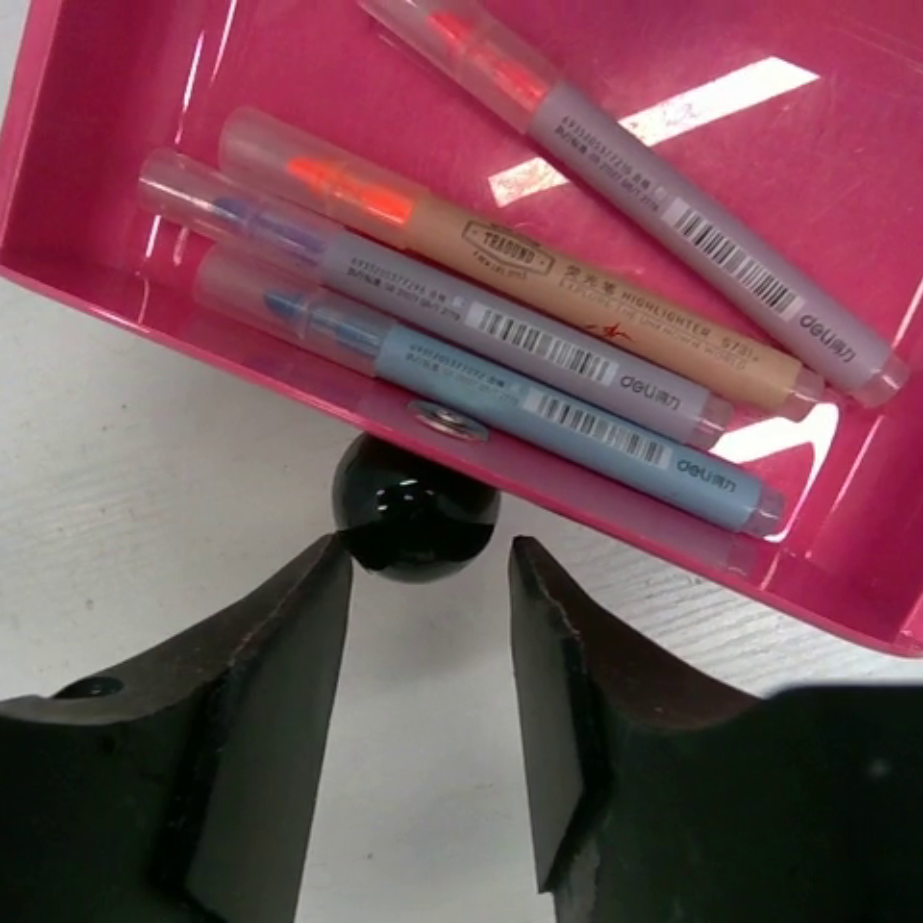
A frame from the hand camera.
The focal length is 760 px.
[INFO] the pen located at [322, 322] grasp width (centimeters): 1.0
[INFO] object length the pen located at [322, 322] (centimeters): 11.4
